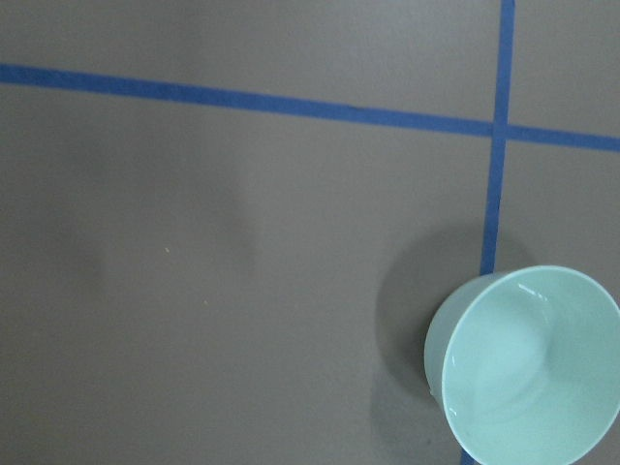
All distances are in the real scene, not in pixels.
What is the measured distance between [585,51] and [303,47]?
0.615 feet

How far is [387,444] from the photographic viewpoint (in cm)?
27.9

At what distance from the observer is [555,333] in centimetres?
28.8

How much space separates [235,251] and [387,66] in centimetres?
14.0

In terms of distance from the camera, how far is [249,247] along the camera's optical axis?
255 millimetres

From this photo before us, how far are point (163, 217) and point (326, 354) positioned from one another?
12.3cm

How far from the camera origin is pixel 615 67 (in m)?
0.297

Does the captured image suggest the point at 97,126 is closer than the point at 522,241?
Yes

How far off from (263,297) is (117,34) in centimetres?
16.1

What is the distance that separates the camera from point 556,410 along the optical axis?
28.1 centimetres

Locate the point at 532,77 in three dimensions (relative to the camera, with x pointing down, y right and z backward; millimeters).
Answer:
(-100, 141, -285)

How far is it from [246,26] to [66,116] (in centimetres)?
10.7

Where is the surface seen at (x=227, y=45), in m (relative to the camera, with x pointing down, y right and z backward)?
(-0.104, -0.045, -0.246)

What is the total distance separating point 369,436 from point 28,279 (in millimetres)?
213

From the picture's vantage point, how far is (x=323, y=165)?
26.1 centimetres

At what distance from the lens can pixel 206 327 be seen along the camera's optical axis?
9.95 inches

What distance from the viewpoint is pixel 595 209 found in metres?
0.300

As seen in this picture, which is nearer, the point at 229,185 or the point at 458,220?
the point at 229,185

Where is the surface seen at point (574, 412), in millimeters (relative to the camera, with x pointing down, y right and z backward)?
(109, 162, -273)

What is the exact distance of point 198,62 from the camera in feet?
0.799

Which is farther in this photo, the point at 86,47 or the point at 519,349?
the point at 519,349
